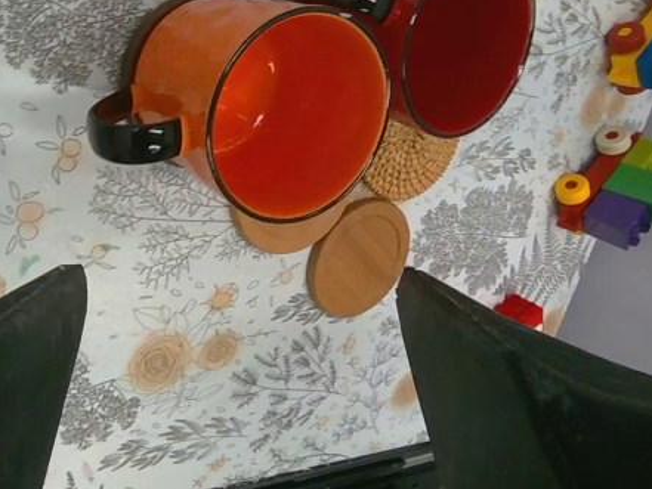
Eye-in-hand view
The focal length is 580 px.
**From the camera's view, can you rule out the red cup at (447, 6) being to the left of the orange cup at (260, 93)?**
yes

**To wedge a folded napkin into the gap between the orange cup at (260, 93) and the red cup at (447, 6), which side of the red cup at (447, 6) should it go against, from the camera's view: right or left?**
left

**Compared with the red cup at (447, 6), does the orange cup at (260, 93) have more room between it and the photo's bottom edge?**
no

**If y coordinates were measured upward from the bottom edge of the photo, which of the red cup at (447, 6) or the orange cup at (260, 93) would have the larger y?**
the red cup

